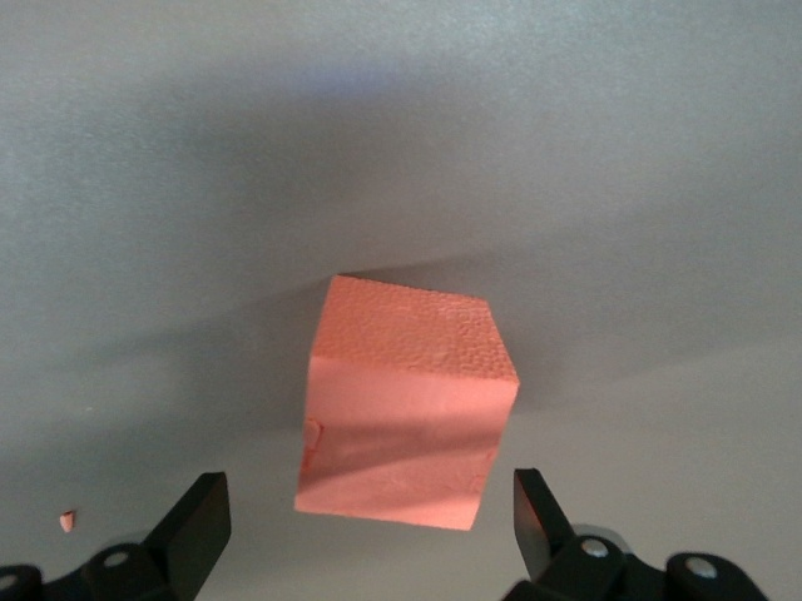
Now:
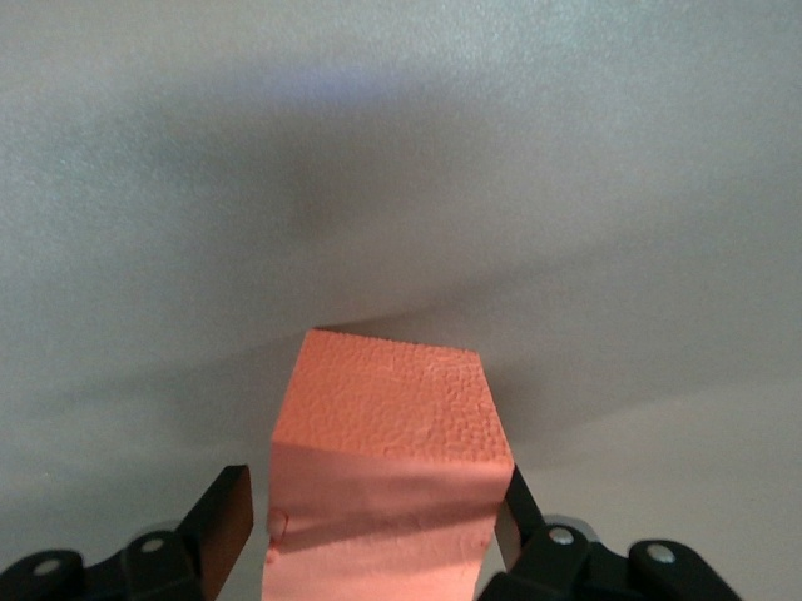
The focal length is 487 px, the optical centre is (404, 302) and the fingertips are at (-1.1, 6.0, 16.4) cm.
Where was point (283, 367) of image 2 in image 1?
[310, 309]
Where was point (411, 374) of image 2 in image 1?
[427, 314]
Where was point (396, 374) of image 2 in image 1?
[414, 313]
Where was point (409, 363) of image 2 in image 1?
[425, 305]
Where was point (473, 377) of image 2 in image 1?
[482, 318]
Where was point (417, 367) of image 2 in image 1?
[432, 308]
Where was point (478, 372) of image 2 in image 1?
[486, 314]
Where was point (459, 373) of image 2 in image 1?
[469, 315]
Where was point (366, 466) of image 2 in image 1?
[392, 380]
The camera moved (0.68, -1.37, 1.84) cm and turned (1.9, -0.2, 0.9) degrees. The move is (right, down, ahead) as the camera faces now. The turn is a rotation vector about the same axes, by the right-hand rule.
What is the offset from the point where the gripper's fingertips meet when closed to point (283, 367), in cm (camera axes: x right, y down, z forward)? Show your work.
In image 1: (310, 309)
Lens distortion: small
Without the rotation = (310, 309) rotated by (-1.9, 0.2, -0.9) degrees = (312, 327)
Disparity in y = 327 − 367 = -40 px
Pixels from centre = 327 − 302 = 25 px
Depth = (focal length × move down − pixels from centre × move ahead) / disparity = (487 × (-1.37) − 25 × 1.84) / (-40) = (-667.19 − 46) / (-40) = -713.19 / (-40) = 17.8 cm
Right of the camera = (x − centre x) × depth / focal length = (283 − 404) × 17.8 / 487 = -4.4 cm
Down from the camera = (y − centre y) × depth / focal length = (367 − 302) × 17.8 / 487 = 2.4 cm
From the fingertips = (right, down, depth) − fingertips = (-4.4, 2.4, 17.8) − (-1.1, 6.0, 16.4) = (-3.3, -3.6, 1.4) cm
Between the fingers? no
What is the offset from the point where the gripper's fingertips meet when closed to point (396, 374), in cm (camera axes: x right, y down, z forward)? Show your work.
In image 1: (414, 313)
Lens distortion: small
Without the rotation = (414, 313) rotated by (-1.9, 0.2, -0.9) degrees = (416, 329)
Disparity in y = 329 − 374 = -45 px
Pixels from centre = 329 − 302 = 27 px
Depth = (focal length × move down − pixels from centre × move ahead) / disparity = (487 × (-1.37) − 27 × 1.84) / (-45) = (-667.19 − 49.68) / (-45) = -716.87 / (-45) = 15.9 cm
Right of the camera = (x − centre x) × depth / focal length = (396 − 404) × 15.9 / 487 = -0.3 cm
Down from the camera = (y − centre y) × depth / focal length = (374 − 302) × 15.9 / 487 = 2.4 cm
From the fingertips = (right, down, depth) − fingertips = (-0.3, 2.4, 15.9) − (-1.1, 6.0, 16.4) = (0.8, -3.6, -0.5) cm
Between the fingers? no
